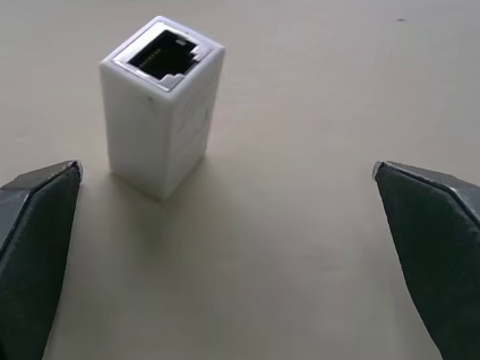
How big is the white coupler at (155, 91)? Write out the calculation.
Physical size: about 4.2 cm
Opposite edges: (137, 187), (170, 20)
Apparent size = sqrt((170 - 137)^2 + (187 - 20)^2) = 170 px
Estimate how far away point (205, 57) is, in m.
0.094
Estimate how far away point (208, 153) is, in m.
0.121
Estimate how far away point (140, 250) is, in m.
0.104
